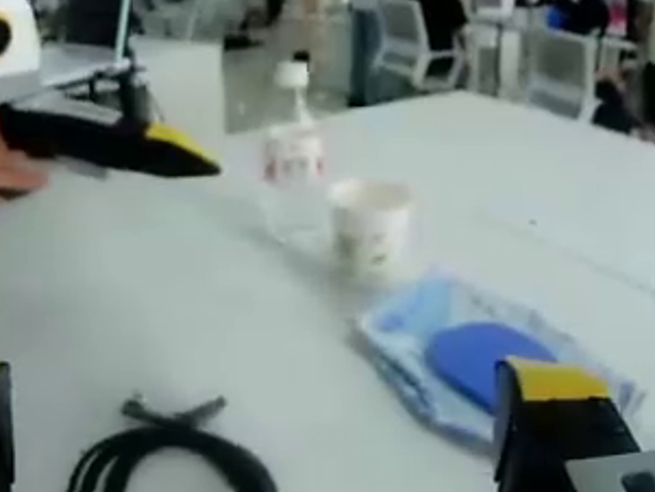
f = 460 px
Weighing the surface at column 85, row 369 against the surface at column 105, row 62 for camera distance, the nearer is the surface at column 85, row 369.
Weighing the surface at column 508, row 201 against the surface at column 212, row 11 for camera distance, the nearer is the surface at column 508, row 201.
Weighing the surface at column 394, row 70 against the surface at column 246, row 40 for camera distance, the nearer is the surface at column 394, row 70.
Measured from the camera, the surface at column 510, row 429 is 89 millimetres away.
